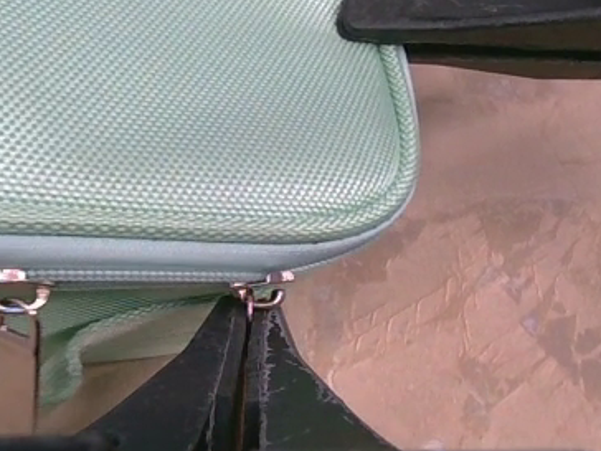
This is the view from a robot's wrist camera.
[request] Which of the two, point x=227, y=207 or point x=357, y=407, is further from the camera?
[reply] point x=357, y=407
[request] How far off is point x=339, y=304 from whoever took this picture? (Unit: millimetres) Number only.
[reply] 237
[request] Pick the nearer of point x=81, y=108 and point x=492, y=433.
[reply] point x=81, y=108
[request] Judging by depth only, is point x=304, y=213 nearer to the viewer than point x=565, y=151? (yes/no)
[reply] yes
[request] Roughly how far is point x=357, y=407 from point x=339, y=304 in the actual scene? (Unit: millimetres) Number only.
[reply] 37
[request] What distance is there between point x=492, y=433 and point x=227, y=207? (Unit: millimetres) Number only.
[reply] 167
